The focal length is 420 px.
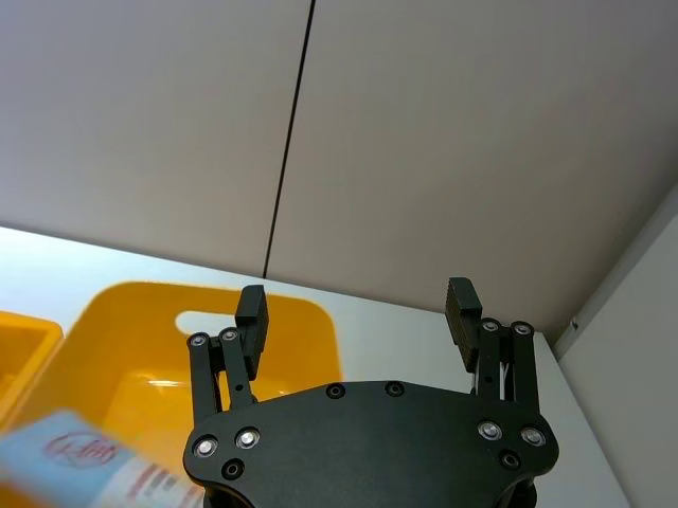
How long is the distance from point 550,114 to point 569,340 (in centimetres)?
34.2

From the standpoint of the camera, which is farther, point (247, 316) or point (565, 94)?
point (565, 94)

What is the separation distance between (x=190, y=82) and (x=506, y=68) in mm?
305

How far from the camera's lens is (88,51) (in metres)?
0.404

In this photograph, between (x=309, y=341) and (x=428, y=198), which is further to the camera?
(x=428, y=198)

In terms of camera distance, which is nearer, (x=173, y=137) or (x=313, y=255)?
(x=173, y=137)

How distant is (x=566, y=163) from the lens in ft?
1.399

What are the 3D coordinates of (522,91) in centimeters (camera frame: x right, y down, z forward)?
(16.9, -15.0, 38.5)

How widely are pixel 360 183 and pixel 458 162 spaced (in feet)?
0.358

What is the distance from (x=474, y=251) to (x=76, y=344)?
1.391 feet

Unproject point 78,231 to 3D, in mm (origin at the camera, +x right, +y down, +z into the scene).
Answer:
(-347, -28, 548)

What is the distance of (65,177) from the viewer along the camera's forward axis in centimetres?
49.8

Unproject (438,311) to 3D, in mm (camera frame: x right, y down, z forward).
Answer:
(139, 85, 595)

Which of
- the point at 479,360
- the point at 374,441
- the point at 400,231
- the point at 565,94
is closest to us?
the point at 374,441

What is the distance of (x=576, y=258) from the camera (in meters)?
0.509

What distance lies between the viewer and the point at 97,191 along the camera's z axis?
508 millimetres

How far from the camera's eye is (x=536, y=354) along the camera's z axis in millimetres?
560

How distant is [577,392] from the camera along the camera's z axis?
537mm

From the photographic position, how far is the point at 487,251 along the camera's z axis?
20.24 inches

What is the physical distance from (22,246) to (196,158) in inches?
9.63

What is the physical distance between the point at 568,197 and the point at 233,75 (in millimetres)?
375

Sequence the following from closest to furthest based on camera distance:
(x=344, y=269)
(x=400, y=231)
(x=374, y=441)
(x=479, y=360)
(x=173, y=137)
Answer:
(x=374, y=441), (x=479, y=360), (x=173, y=137), (x=400, y=231), (x=344, y=269)

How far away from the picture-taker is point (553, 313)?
0.567 meters
